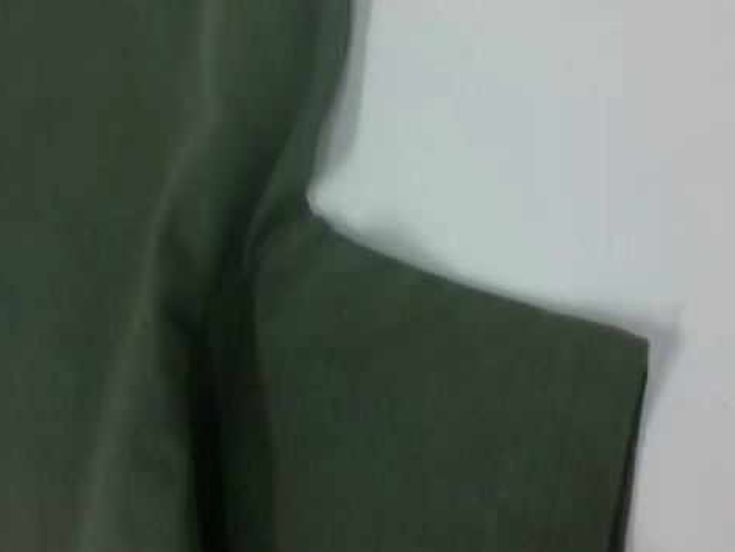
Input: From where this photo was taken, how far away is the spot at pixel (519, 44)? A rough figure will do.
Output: 242 millimetres.
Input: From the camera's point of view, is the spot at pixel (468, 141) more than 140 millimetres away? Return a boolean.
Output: True
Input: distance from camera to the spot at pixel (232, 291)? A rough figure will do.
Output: 234 millimetres.
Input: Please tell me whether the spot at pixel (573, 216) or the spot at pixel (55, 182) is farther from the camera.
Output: The spot at pixel (55, 182).
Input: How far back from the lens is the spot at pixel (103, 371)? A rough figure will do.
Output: 249 millimetres.
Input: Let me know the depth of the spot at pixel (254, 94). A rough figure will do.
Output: 243 millimetres.
